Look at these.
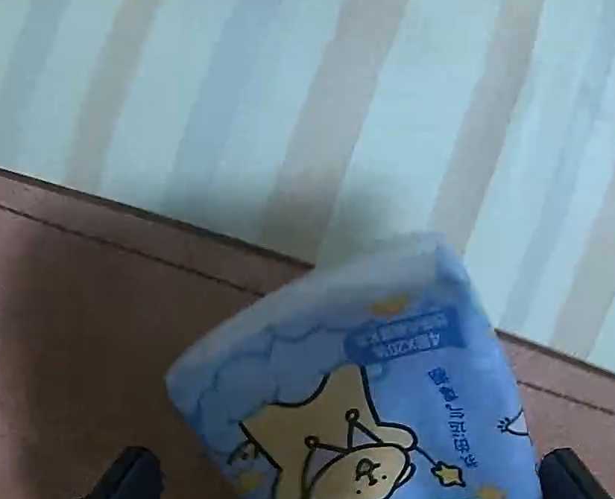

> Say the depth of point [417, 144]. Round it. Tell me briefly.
Close to 11 cm.
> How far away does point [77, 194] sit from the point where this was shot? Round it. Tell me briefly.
13 cm.
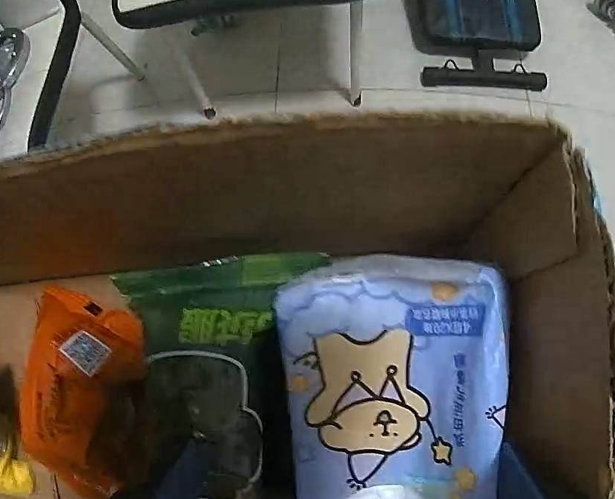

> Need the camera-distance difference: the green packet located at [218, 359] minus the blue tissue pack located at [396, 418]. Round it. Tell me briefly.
The green packet located at [218, 359] sits 2 cm further back.
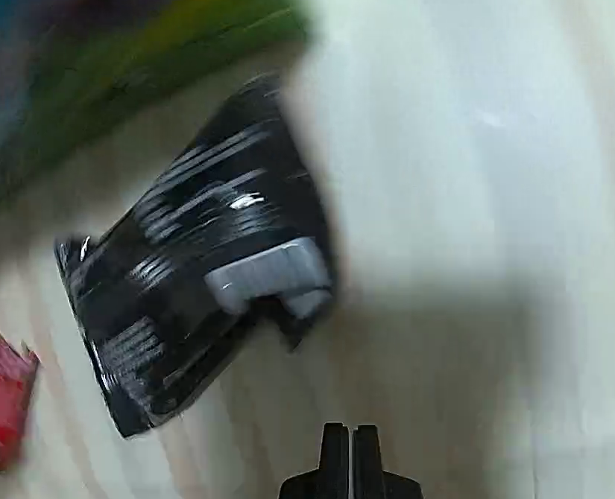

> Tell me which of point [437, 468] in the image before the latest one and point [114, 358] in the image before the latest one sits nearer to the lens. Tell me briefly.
Point [437, 468] in the image before the latest one.
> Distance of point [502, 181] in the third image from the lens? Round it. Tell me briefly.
I'd estimate 13 cm.
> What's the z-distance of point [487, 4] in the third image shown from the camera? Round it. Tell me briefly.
12 cm or so.
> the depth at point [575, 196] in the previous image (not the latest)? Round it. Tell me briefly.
Roughly 9 cm.
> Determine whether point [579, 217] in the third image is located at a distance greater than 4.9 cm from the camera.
Yes
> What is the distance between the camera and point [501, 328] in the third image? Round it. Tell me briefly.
13 cm.
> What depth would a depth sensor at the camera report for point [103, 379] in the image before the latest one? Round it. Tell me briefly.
Estimated at 17 cm.
